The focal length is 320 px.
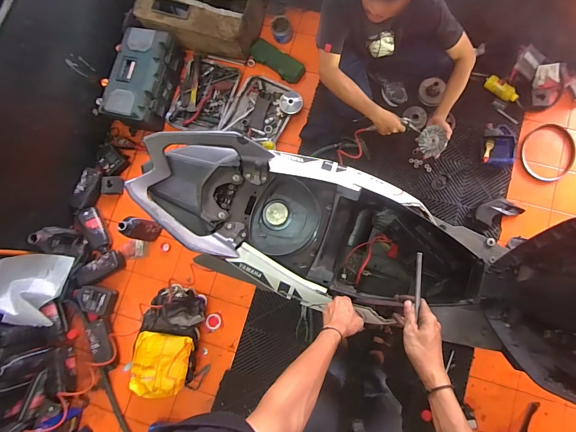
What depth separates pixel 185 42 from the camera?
156.3cm

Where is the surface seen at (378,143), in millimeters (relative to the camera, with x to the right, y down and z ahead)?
(420, -333, 1452)

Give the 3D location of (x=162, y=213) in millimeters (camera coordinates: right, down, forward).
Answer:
(-261, -5, 722)

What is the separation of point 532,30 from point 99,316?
2.24m

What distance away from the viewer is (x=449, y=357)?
1.25 metres

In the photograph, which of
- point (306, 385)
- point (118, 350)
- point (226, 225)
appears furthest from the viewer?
point (118, 350)

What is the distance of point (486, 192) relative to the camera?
4.343ft

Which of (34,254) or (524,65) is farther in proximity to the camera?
(34,254)

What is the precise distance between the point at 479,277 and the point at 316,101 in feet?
3.53

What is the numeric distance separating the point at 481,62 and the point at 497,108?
244 mm

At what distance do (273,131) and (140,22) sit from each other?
29.75 inches

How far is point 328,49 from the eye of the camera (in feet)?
3.60

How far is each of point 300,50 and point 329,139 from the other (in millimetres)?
492

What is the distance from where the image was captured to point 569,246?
1.889ft

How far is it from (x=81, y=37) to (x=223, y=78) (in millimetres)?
567

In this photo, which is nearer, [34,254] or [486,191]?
[486,191]

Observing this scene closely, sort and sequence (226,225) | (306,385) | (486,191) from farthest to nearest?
(486,191) → (226,225) → (306,385)

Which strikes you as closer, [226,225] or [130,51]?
[226,225]

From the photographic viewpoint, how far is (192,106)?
5.263 ft

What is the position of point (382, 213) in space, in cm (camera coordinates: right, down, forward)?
(27.0, -0.6, 88.6)

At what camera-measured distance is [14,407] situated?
4.671 feet

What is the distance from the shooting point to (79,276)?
59.07 inches

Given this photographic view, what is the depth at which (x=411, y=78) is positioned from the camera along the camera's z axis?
1414 millimetres
